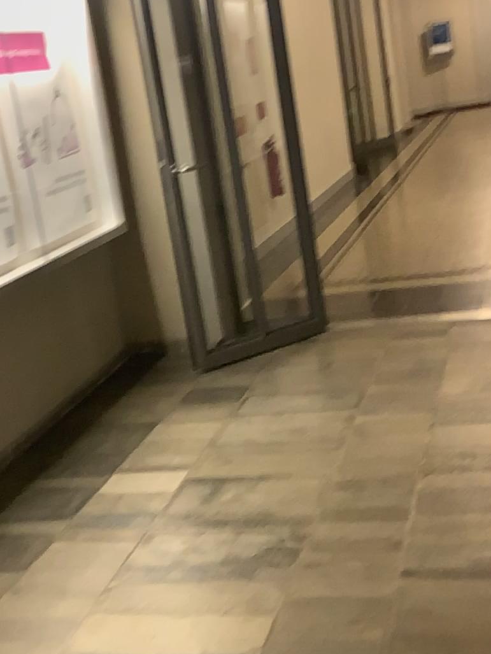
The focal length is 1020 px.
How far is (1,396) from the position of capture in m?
4.29

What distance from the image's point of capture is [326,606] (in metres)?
2.87

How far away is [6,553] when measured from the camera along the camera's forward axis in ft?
11.4

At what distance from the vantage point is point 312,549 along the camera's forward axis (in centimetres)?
320

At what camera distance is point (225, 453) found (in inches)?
160

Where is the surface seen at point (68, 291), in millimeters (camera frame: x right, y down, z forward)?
(-826, -166, 4723)

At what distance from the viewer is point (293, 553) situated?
3.19 metres

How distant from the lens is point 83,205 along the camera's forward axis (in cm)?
488

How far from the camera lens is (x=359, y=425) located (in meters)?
4.15

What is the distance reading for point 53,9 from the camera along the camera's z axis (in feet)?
15.5

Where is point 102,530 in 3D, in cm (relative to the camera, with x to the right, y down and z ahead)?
(-50, 70, 355)
